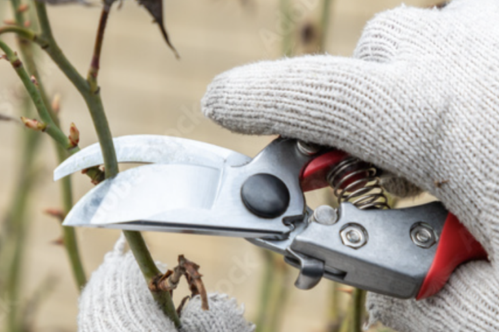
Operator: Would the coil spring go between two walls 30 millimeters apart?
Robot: Yes.
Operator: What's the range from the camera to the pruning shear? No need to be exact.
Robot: Around 355 millimeters.
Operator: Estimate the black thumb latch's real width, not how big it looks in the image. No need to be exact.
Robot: Around 13 millimeters.
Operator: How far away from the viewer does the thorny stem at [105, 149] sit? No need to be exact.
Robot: Around 334 millimeters.
